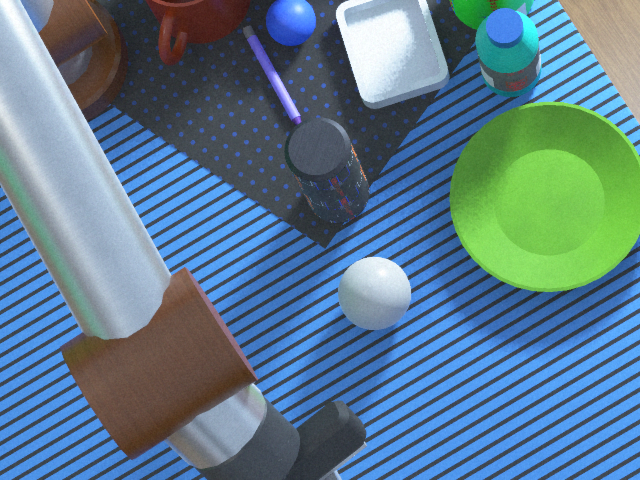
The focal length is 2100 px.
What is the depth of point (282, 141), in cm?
180.2
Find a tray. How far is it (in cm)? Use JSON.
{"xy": [392, 49], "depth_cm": 180.6}
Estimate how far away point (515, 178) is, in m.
1.761
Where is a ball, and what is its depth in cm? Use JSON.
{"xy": [374, 293], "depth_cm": 169.6}
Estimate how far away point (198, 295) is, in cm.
133.9
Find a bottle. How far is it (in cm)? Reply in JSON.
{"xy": [508, 52], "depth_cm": 170.2}
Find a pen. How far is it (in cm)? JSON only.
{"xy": [272, 74], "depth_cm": 180.9}
